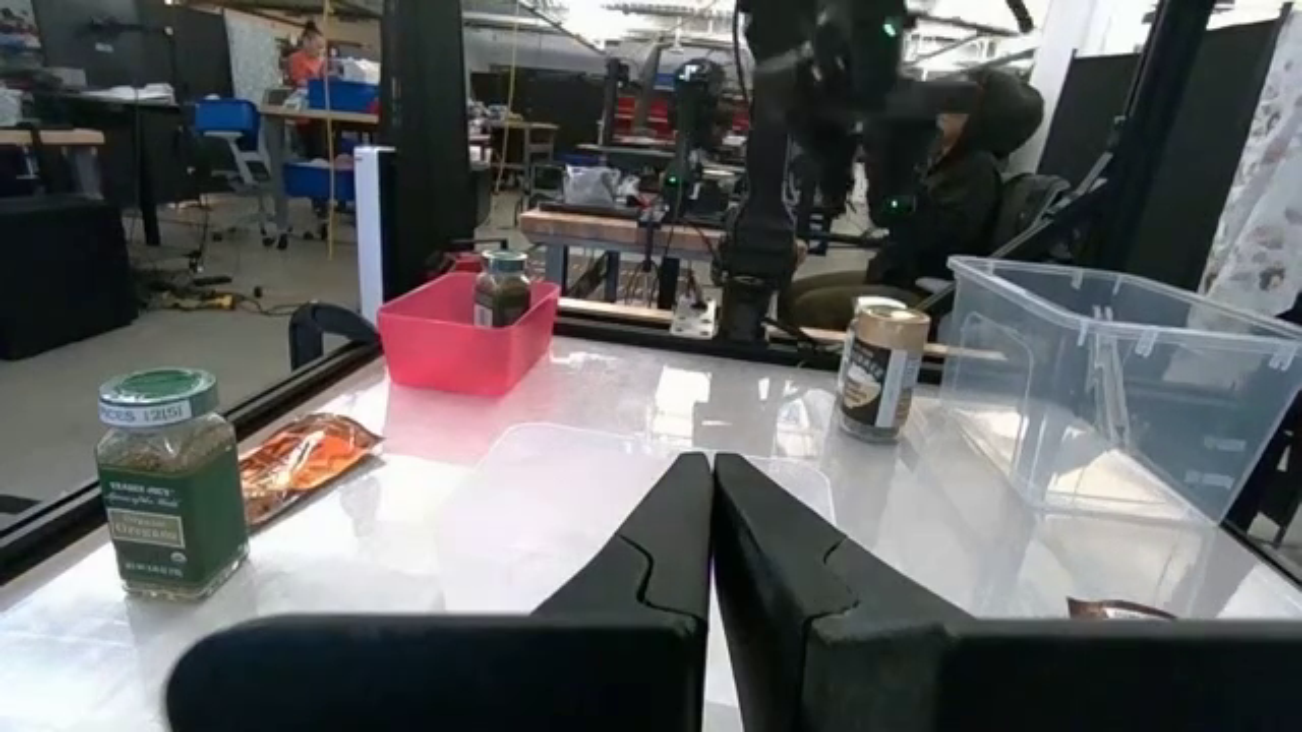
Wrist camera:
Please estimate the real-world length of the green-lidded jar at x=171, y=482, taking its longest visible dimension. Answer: about 11.3 cm
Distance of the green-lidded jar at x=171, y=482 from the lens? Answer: about 30.1 cm
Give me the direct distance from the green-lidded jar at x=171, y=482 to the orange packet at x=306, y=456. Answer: about 14.1 cm
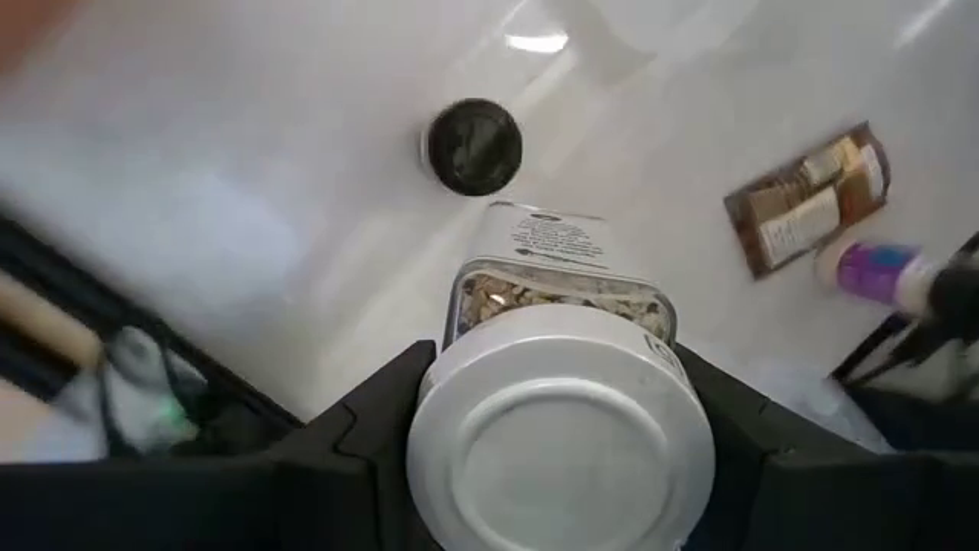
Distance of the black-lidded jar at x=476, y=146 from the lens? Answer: about 22.9 cm
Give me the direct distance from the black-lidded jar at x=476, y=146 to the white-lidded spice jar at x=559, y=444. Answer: about 18.2 cm
